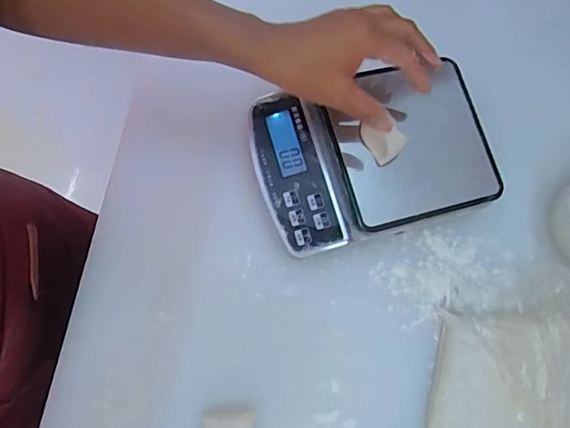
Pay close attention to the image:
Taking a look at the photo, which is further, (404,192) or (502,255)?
(502,255)

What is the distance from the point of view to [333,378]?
417 millimetres

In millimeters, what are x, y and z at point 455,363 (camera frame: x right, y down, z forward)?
(152, 134, 416)

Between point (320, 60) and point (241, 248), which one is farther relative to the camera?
point (241, 248)

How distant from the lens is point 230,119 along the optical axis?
43.7cm

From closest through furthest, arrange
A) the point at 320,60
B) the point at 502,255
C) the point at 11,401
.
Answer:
the point at 320,60 → the point at 11,401 → the point at 502,255

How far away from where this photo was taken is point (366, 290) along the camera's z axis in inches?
17.36

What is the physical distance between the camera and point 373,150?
1.382ft

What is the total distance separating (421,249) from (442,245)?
0.02m

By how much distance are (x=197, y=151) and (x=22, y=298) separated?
19.3 centimetres

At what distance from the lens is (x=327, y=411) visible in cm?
41.0

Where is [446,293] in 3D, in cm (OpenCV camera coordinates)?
(15.8, 7.8, 45.5)

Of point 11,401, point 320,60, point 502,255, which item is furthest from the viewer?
point 502,255

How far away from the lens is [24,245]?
397mm

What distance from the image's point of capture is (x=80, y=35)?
1.101ft

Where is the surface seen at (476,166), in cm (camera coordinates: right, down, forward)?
(18.2, -4.5, 44.1)

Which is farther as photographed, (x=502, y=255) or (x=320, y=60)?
(x=502, y=255)

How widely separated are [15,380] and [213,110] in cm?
29.0

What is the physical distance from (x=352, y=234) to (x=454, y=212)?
10.4cm

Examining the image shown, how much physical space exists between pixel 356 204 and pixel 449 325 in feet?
0.47

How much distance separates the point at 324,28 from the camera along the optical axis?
1.115 ft

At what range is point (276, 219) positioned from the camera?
424 mm

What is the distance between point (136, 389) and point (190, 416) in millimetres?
51
